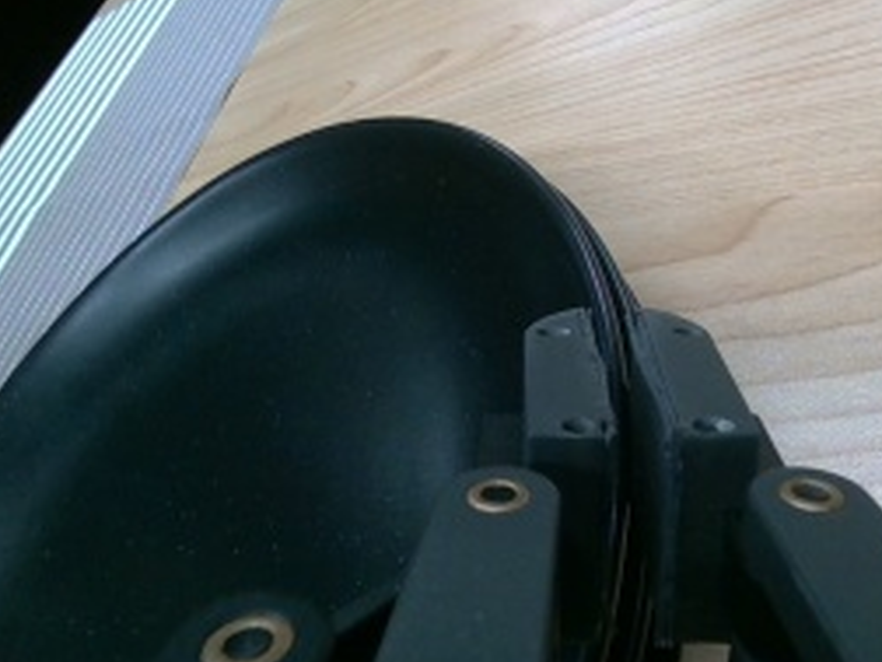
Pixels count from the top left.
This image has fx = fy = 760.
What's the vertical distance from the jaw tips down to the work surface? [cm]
4.7
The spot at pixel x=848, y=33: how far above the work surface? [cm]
0.0
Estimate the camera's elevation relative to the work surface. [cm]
13.6
